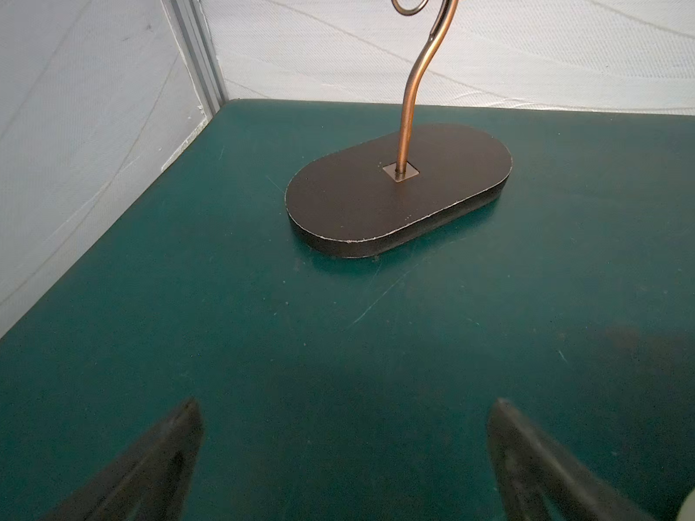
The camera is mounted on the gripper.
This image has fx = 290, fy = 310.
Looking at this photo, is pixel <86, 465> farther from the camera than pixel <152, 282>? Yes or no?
No.
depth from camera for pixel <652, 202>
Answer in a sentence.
From the viewpoint of this photo, pixel <652, 202> is 24.6 cm away.
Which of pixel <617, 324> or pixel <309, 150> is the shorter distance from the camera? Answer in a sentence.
Depth-wise, of pixel <617, 324> and pixel <309, 150>, the nearer is pixel <617, 324>.
